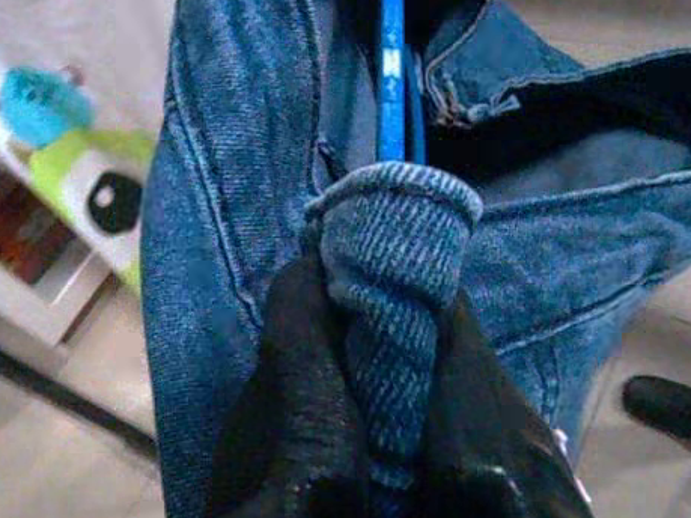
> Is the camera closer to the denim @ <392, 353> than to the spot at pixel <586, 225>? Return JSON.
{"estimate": true}
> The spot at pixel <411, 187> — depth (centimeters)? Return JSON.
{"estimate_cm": 7.0}
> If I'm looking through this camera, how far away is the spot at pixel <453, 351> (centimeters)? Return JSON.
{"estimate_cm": 6.8}
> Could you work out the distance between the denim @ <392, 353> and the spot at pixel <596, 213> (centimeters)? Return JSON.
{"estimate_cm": 7.8}
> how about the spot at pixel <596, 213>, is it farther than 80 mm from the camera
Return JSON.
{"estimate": true}
